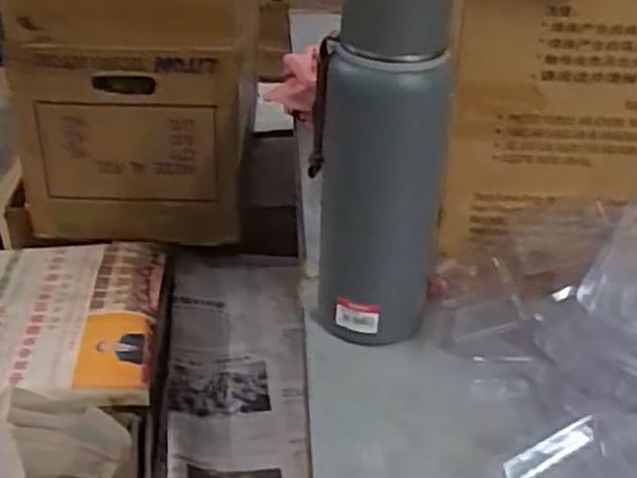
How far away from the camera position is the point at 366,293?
595mm

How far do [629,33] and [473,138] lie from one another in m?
0.13

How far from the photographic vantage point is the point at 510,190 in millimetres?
644

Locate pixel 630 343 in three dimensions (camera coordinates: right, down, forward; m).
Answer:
(0.203, 0.068, 0.529)

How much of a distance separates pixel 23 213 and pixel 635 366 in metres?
1.11

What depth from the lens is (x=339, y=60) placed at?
1.748ft

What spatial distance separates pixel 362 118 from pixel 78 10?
2.345 feet

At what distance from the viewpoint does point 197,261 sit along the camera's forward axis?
1390 millimetres

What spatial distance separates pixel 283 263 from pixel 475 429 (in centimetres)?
87.2

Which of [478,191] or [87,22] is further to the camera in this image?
[87,22]

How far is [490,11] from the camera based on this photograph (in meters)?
0.57

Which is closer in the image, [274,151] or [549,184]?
[549,184]

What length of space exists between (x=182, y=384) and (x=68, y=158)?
39.8 centimetres

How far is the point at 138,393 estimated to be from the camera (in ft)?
3.30

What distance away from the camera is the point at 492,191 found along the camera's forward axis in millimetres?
646

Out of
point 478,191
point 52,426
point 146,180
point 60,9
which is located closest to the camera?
point 478,191

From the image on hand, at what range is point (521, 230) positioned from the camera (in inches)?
25.84

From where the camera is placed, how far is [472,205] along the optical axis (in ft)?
2.15

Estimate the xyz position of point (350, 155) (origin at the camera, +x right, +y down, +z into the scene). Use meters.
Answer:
(0.022, -0.058, 0.561)

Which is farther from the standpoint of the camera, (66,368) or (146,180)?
(146,180)

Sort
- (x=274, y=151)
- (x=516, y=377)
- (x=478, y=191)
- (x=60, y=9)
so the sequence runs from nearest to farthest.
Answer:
1. (x=516, y=377)
2. (x=478, y=191)
3. (x=60, y=9)
4. (x=274, y=151)

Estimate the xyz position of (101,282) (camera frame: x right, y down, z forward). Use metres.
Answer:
(-0.323, 0.065, 1.185)

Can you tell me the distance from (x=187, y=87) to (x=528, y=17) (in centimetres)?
68.5
